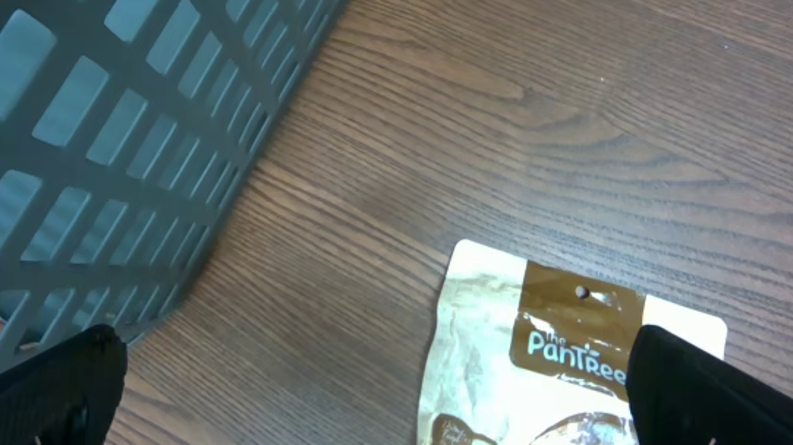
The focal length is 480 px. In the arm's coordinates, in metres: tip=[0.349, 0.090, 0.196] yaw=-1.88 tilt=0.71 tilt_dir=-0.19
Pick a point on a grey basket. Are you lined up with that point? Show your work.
Grey basket: at (110, 40)
Going straight down, the gripper lands at: (398, 323)
Offset right in the picture ≈ -0.077 m
Offset up in the picture ≈ 0.084 m
Picture right, in the arm's axes = (cos(yaw), sin(yaw)) = (cos(-1.88), sin(-1.88)) = (-0.304, -0.953)
Picture up, in the arm's axes = (-sin(yaw), cos(yaw)) = (0.953, -0.304)
Move = offset right × picture right + offset up × picture up = -0.077 × (-0.304, -0.953) + 0.084 × (0.953, -0.304) = (0.103, 0.048) m
Target = tip + move = (0.349, 0.090) + (0.103, 0.048) = (0.452, 0.138) m
Distance to move = √(0.103² + 0.048²) = 0.114 m
Lined up (within 0.02 m)? 0.114 ≥ 0.02, so no
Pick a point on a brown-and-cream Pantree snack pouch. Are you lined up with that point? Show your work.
Brown-and-cream Pantree snack pouch: at (540, 324)
Going straight down, the gripper lands at: (398, 323)
Offset right in the picture ≈ 0.079 m
Offset up in the picture ≈ 0.001 m
Picture right, in the arm's axes = (cos(yaw), sin(yaw)) = (cos(-1.88), sin(-1.88)) = (-0.304, -0.953)
Picture up, in the arm's axes = (-sin(yaw), cos(yaw)) = (0.953, -0.304)
Move = offset right × picture right + offset up × picture up = 0.079 × (-0.304, -0.953) + 0.001 × (0.953, -0.304) = (-0.023, -0.076) m
Target = tip + move = (0.349, 0.090) + (-0.023, -0.076) = (0.326, 0.014) m
Distance to move = √((-0.023)² + (-0.076)²) = 0.079 m
Lined up (within 0.02 m)? 0.079 ≥ 0.02, so no
